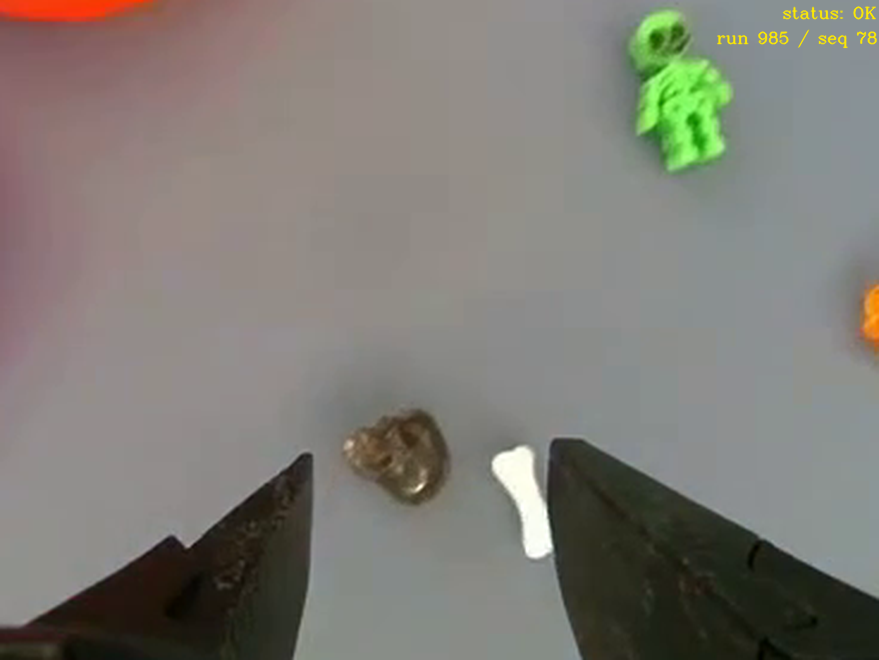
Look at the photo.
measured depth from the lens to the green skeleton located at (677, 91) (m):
0.172
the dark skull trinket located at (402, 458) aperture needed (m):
0.019
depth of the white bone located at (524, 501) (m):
0.176
